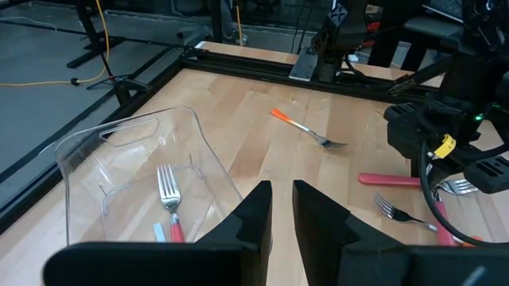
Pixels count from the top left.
Prompt: how far in front of the tool tip is the orange-handled fork at (331, 145), along the approach
In inches, please. Digits only.
Response: 13.3

Prompt: How far is the orange-handled fork at (331, 145) displaced sideways from the gripper fingers? In inches, please.
Response: 4.8 to the right

